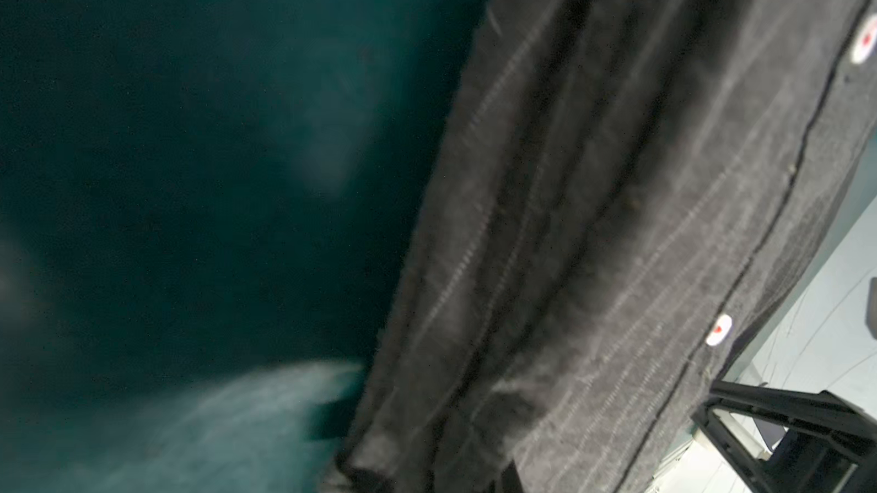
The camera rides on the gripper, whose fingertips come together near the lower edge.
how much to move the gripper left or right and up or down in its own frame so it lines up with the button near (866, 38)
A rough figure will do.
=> 82 millimeters right, 94 millimeters up
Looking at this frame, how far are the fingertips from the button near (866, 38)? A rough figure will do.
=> 128 millimeters
